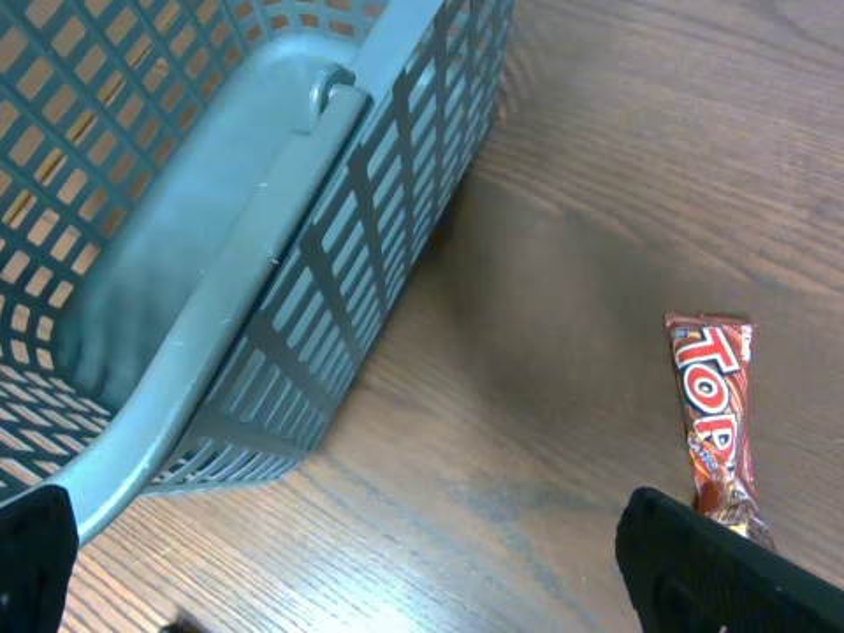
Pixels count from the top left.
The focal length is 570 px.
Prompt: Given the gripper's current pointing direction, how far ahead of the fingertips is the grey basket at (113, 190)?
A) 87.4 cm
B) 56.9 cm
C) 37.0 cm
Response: C) 37.0 cm

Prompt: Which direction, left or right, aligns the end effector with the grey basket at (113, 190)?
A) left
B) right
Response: A) left

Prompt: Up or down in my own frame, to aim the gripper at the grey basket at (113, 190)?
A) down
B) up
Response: A) down

